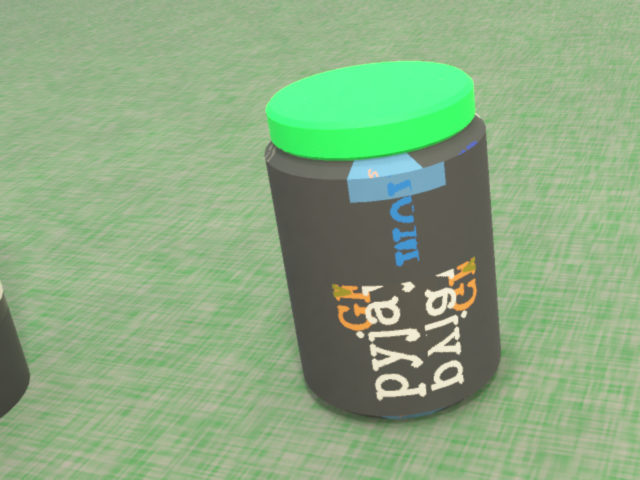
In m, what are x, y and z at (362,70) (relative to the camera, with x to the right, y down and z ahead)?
(0.018, -0.072, 0.388)

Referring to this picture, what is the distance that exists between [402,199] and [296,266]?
5.7 centimetres

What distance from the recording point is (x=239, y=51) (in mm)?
1049

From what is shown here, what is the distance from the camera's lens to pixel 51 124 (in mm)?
878

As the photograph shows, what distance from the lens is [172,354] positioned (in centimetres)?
45.5

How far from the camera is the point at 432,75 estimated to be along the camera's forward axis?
1.201ft

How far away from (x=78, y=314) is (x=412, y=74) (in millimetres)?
246

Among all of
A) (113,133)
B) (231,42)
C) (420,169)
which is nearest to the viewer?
(420,169)

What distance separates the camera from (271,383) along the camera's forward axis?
41.9cm

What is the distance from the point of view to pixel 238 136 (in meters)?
0.761

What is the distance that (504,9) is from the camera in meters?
1.052

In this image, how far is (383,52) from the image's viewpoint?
0.950 metres

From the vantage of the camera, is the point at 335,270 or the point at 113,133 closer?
the point at 335,270

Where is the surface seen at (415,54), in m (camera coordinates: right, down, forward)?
(0.096, -0.187, 0.923)

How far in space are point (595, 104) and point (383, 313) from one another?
0.422 metres

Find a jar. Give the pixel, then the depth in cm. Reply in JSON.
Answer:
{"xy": [386, 235], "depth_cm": 33.9}

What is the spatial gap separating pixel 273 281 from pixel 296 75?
1.459 feet

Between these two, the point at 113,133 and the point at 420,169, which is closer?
the point at 420,169
